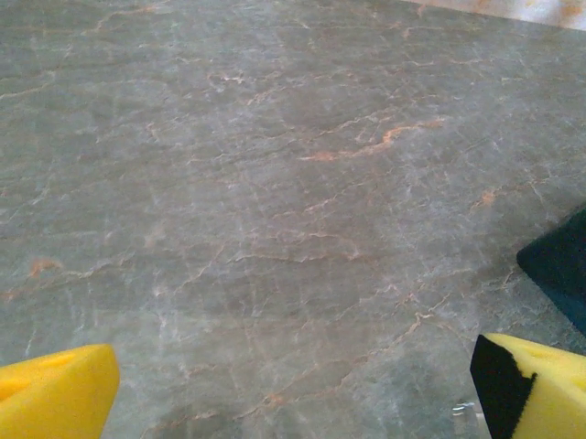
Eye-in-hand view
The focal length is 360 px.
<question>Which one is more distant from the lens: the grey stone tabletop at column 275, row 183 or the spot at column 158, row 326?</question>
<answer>The grey stone tabletop at column 275, row 183.</answer>
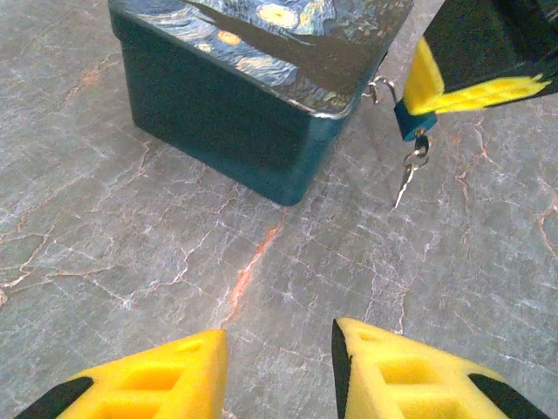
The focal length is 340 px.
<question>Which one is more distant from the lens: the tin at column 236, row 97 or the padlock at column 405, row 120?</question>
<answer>The padlock.</answer>
